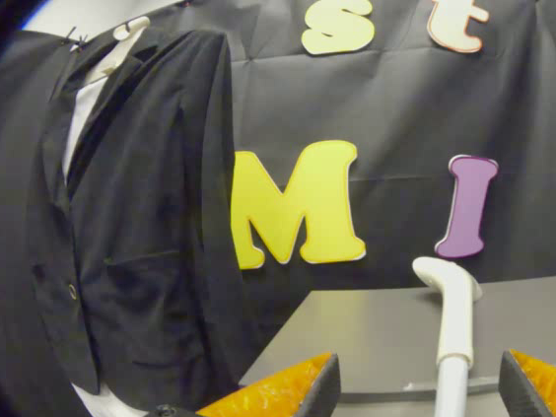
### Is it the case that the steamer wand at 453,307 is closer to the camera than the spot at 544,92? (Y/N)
Y.

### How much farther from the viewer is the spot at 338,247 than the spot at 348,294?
21.1 centimetres.

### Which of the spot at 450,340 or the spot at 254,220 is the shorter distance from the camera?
The spot at 450,340.

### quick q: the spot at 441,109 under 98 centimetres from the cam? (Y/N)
Y.

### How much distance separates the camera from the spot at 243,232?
75.5 centimetres.

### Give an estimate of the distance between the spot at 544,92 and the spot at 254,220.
86.0 centimetres.

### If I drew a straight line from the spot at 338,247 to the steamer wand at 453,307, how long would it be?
45.5 centimetres.

